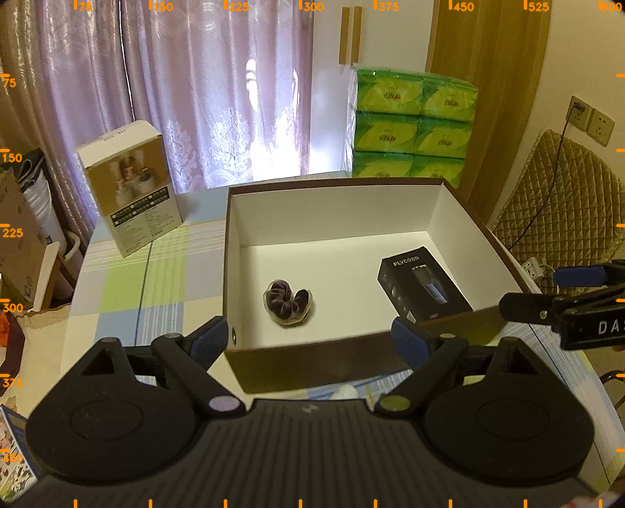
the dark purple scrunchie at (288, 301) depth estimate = 15.0 inches
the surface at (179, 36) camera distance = 35.9 inches
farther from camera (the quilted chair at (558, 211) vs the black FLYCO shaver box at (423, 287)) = the quilted chair
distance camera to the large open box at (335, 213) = 17.7 inches
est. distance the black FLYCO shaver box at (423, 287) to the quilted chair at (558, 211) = 27.1 inches
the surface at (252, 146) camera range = 54.4 inches
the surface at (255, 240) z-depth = 18.3 inches
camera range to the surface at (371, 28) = 26.3 inches
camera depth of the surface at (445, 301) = 13.8 inches
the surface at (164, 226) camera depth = 18.8 inches
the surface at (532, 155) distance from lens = 27.4 inches
